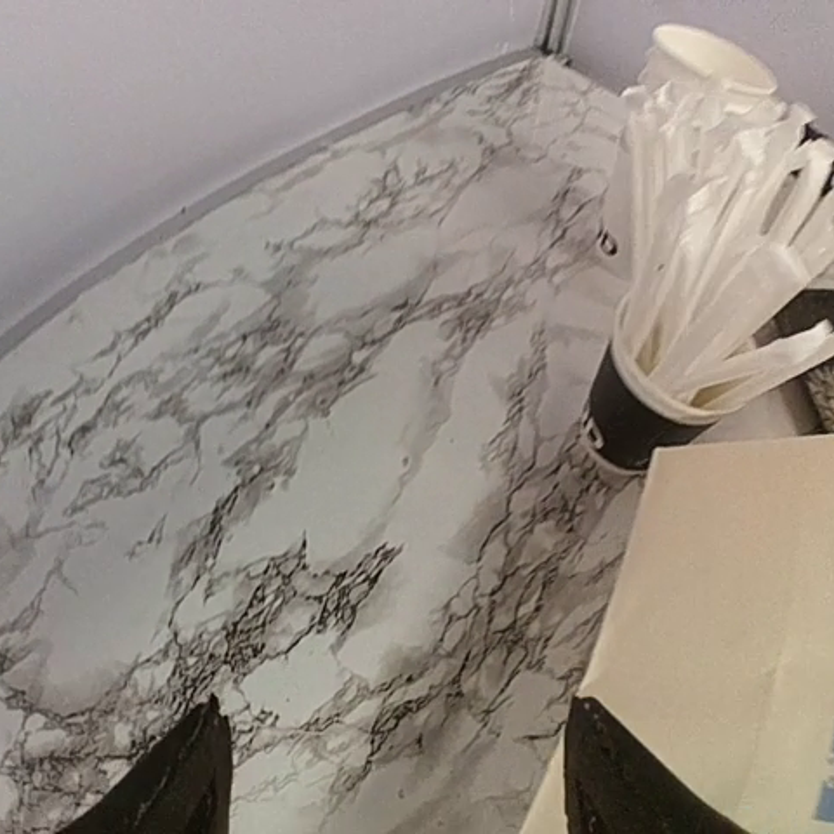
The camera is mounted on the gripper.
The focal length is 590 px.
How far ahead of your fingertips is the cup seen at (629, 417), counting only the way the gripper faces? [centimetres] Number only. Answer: 21.7
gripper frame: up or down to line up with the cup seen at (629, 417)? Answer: down
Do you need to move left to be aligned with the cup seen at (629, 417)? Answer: Nope
